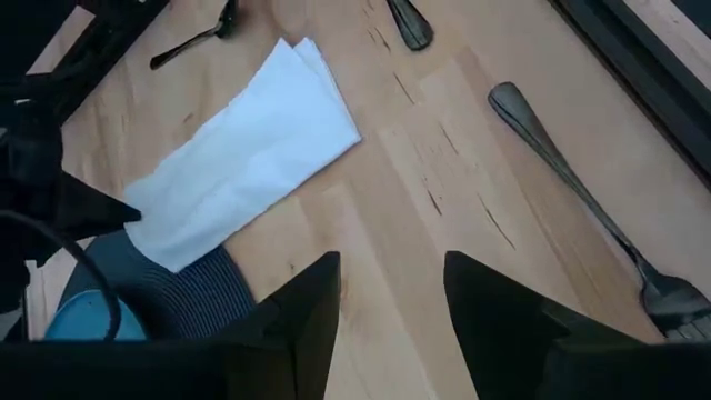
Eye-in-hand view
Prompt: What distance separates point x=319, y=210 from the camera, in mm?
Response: Looks like 294 millimeters.

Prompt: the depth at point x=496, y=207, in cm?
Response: Its depth is about 22.8 centimeters.

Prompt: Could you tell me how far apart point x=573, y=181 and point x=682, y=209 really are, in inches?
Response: About 2.0 inches.

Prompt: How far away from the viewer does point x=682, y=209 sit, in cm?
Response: Maybe 18.3 centimeters.

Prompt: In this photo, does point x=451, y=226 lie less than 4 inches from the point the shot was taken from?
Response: no

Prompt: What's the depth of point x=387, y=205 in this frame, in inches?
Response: Roughly 10.4 inches from the viewpoint.

